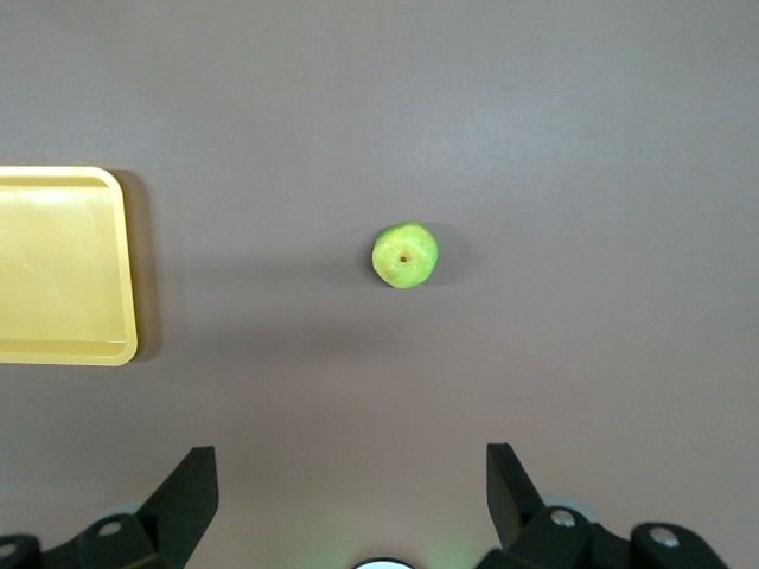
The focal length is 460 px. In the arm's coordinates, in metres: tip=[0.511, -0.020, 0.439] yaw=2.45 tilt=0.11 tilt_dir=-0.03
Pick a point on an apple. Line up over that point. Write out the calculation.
Apple: at (404, 255)
Spot straight below the gripper: (399, 278)
Offset right in the picture ~ 0.007 m
Offset up in the picture ~ 0.026 m
Picture right, in the arm's axes = (cos(yaw), sin(yaw)) = (cos(2.45), sin(2.45)) = (-0.770, 0.638)
Picture up, in the arm's axes = (-sin(yaw), cos(yaw)) = (-0.638, -0.770)
Move = offset right * picture right + offset up * picture up = 0.007 * (-0.770, 0.638) + 0.026 * (-0.638, -0.770) = (-0.022, -0.016) m
Goal = tip + move = (0.511, -0.020) + (-0.022, -0.016) = (0.489, -0.036) m
Length of the move = sqrt((-0.022)**2 + (-0.016)**2) = 0.027 m
Lined up to begin with (within 0.02 m)? 0.027 >= 0.02, so no
